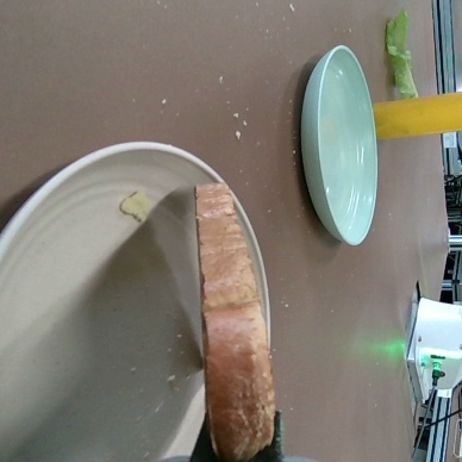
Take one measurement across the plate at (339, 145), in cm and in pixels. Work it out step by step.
True size ~ 18.4 cm
Edges: (339, 47), (339, 238)
Size in the image = 238 - 47 = 191 px
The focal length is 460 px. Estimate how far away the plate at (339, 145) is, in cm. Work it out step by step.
Distance = focal length * true size / size in the image = 460 * 18.4 / 191 = 44.3 cm
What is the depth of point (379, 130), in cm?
61.1
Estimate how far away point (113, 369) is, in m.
0.203
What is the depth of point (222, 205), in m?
0.185
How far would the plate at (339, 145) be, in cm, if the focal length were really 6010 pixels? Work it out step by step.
Distance = focal length * true size / size in the image = 6010 * 18.4 / 191 = 579.0 cm
